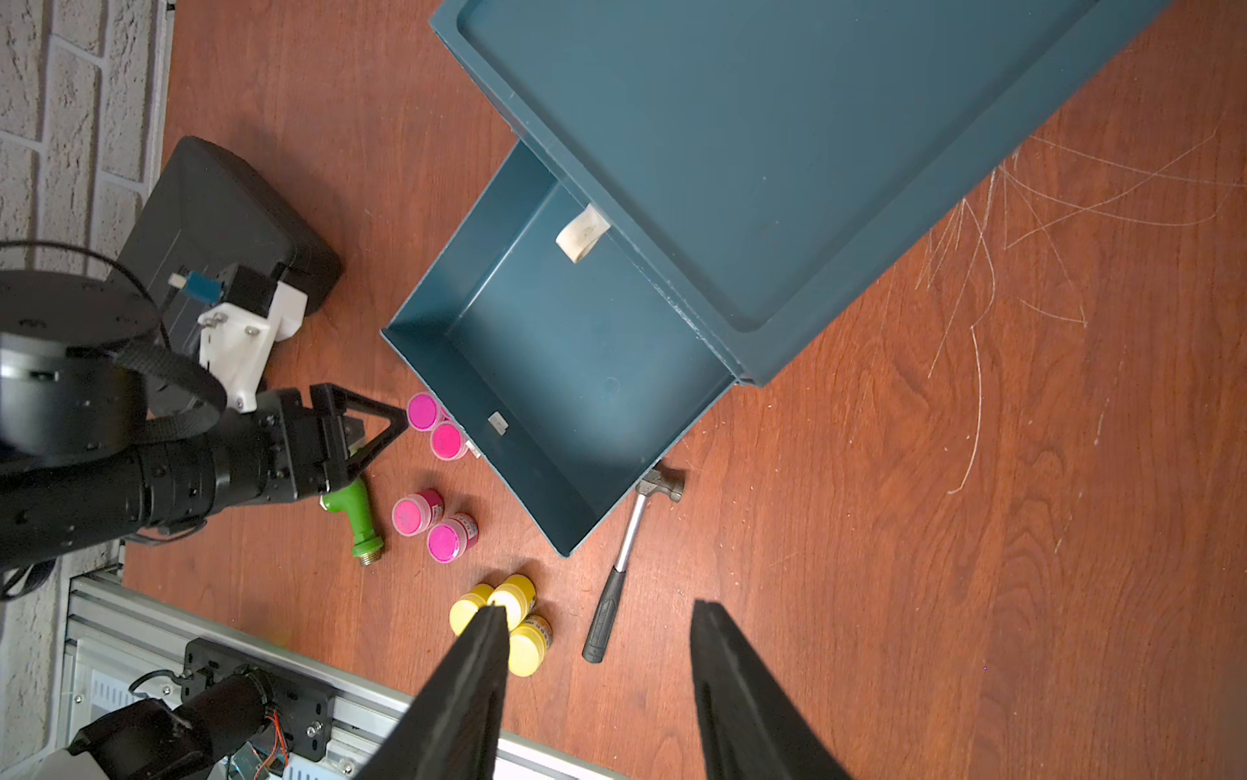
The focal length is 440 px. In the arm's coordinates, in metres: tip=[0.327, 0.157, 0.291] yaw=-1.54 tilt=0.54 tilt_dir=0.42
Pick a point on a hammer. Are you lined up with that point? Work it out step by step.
Hammer: at (664, 483)
Spot straight below the gripper: (677, 458)
Gap right in the picture ≈ -0.010 m
Gap up in the picture ≈ -0.018 m
Picture right, in the arm's axes = (cos(yaw), sin(yaw)) = (cos(-1.54), sin(-1.54)) = (0.031, -1.000)
Picture up, in the arm's axes = (-sin(yaw), cos(yaw)) = (1.000, 0.031)
Move = gap right · picture right + gap up · picture up = -0.010 · (0.031, -1.000) + (-0.018) · (1.000, 0.031) = (-0.018, 0.009) m
Target = tip + move = (0.327, 0.157) + (-0.018, 0.009) = (0.309, 0.166) m
Distance to move = √((-0.018)² + 0.009²) = 0.02012 m
Lined up (within 0.02 m)? 0.02012 ≥ 0.02, so no
